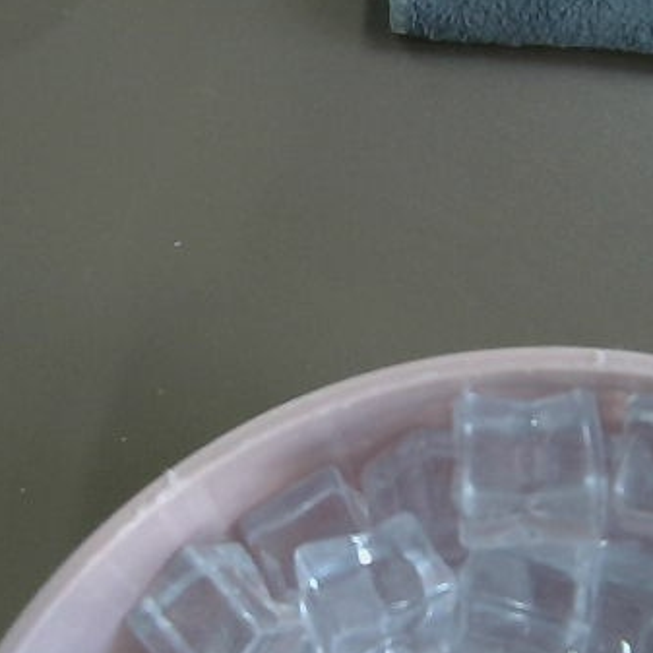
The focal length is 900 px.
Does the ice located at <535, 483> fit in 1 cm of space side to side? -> nope
